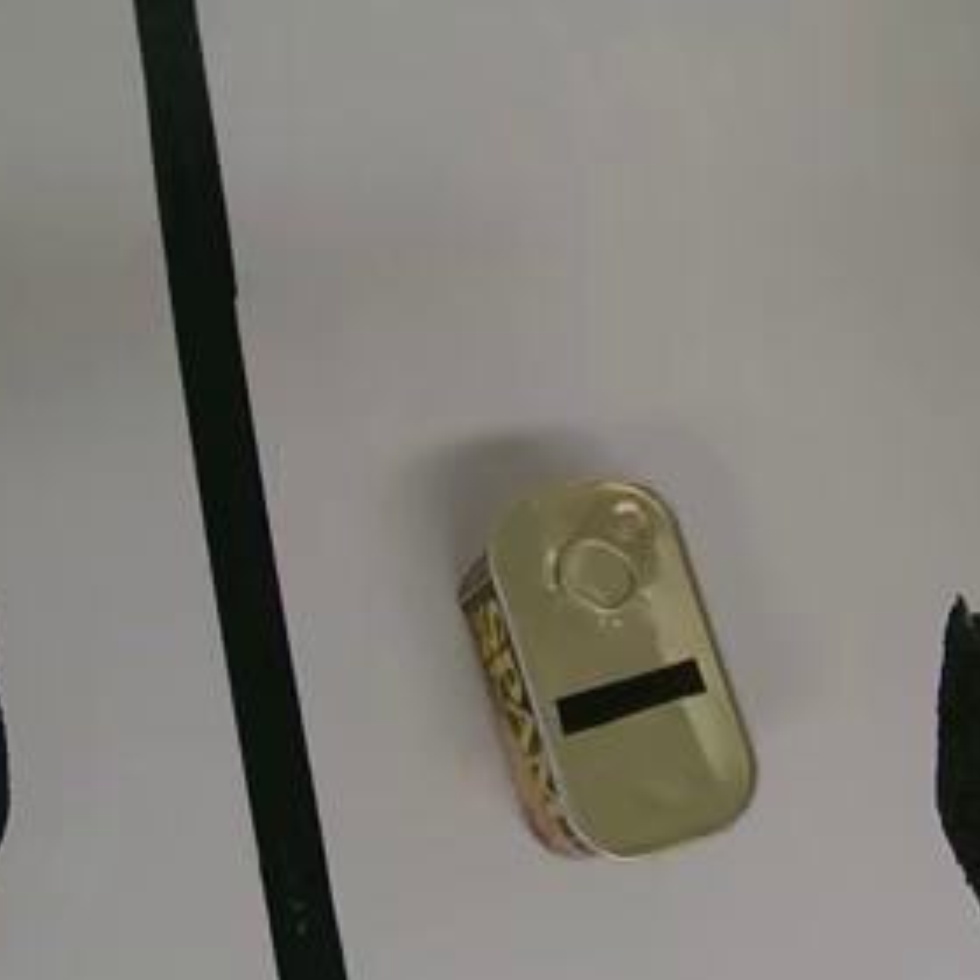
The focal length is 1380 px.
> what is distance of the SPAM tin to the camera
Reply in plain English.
I'd estimate 14.4 inches.
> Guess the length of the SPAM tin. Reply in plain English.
3.9 inches end to end.
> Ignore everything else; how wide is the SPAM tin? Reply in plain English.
It's about 2.5 inches across.
